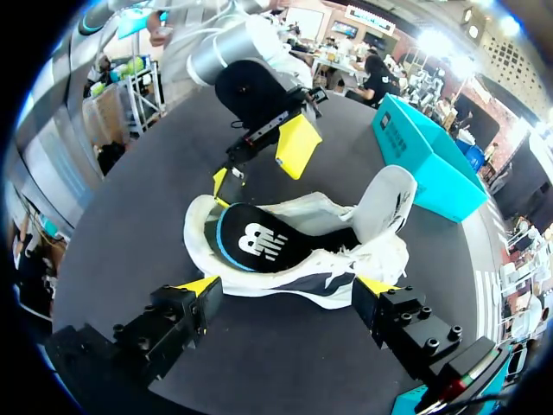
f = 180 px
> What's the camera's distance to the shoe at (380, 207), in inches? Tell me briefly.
Looks like 5.5 inches.
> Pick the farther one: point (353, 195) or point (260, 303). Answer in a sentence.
Point (353, 195) is further.
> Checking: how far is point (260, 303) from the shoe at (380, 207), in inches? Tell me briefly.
6.8 inches or so.
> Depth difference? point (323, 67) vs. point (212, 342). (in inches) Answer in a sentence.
It's 69.5 inches farther away.
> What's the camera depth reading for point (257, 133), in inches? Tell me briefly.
Depth: 7.5 inches.
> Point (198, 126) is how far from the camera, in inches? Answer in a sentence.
The depth is 14.6 inches.
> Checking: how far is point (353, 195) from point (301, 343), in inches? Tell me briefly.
Roughly 10.6 inches.
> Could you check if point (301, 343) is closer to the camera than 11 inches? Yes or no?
yes
